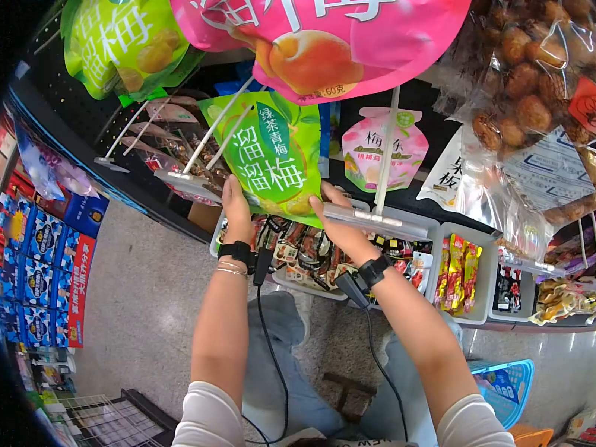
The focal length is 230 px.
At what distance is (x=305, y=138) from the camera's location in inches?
11.73

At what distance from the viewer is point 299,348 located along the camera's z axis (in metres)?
0.777

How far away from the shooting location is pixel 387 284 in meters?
0.316

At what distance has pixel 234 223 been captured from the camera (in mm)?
402

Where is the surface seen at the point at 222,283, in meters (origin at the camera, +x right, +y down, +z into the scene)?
(-0.119, 0.093, 0.338)

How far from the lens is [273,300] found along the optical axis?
547 mm

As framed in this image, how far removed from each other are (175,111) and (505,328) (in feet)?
4.053

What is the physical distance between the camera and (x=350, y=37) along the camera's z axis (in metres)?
0.066

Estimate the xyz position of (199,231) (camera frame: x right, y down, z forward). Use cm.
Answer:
(-31.9, 2.4, 69.6)

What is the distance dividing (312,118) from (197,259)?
2.905ft

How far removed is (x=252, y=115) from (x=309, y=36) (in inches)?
10.23

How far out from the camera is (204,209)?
671mm

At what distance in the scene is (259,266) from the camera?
40.9 centimetres

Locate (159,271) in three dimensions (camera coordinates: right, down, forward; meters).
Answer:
(-0.674, 0.226, 0.950)

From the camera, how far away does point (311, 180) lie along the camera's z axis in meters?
0.350
